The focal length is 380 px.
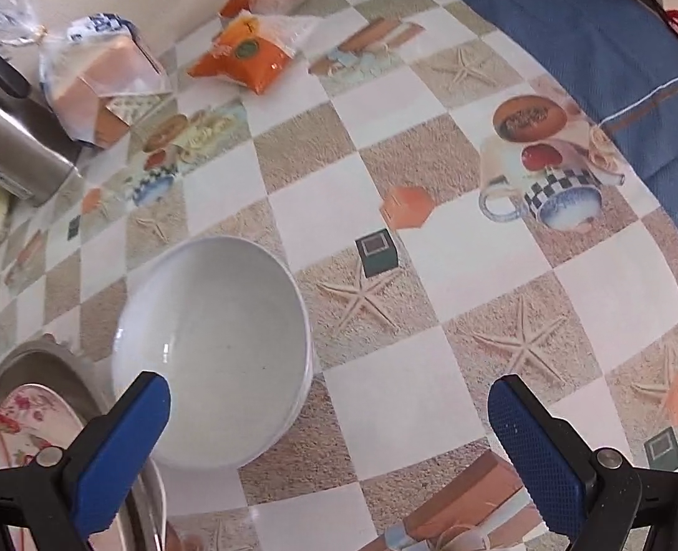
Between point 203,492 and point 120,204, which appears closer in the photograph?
point 203,492

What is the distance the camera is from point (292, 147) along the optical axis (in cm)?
26.1

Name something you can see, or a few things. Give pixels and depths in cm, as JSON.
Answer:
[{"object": "white bowl", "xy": [213, 352], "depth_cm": 20.7}]

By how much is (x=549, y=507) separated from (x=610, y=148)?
216 millimetres

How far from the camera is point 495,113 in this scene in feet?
0.723

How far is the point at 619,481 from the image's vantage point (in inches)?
2.15

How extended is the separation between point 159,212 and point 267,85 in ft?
0.444

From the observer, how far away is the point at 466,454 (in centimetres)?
16.3

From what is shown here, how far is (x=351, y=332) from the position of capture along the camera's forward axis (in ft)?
0.665

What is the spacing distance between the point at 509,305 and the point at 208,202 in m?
0.215

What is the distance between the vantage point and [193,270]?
0.194m

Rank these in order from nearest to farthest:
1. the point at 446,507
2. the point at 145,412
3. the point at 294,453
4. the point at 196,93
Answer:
the point at 145,412, the point at 446,507, the point at 294,453, the point at 196,93

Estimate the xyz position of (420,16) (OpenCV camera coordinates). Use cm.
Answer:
(7.4, -22.6, 27.5)

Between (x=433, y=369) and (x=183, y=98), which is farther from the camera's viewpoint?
(x=183, y=98)

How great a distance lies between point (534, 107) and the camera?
21.3cm

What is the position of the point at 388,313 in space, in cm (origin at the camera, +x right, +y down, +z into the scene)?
(2.6, 2.0, 20.0)

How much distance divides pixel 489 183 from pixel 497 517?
0.180 metres

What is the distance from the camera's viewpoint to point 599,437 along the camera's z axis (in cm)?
14.3
